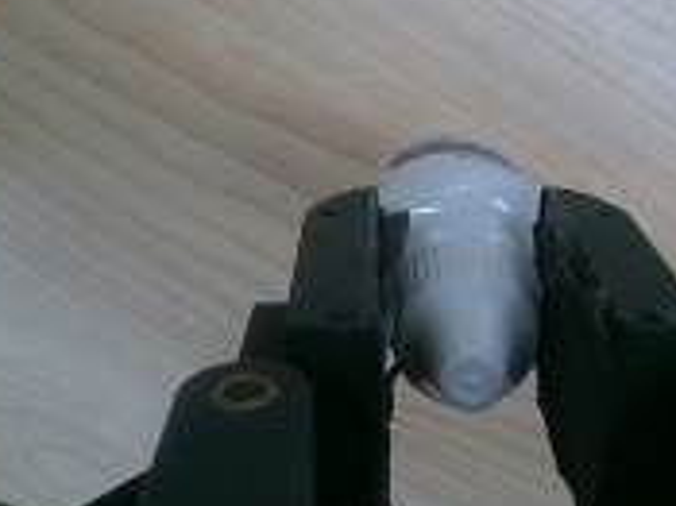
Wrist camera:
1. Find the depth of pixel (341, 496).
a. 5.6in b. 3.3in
b
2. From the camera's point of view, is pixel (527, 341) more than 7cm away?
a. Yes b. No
a
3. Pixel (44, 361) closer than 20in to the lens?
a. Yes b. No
a
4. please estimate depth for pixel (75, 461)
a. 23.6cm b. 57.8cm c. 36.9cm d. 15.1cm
a
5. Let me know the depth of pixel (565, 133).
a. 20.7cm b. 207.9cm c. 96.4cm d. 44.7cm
a
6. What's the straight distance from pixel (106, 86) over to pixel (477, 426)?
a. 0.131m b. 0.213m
a
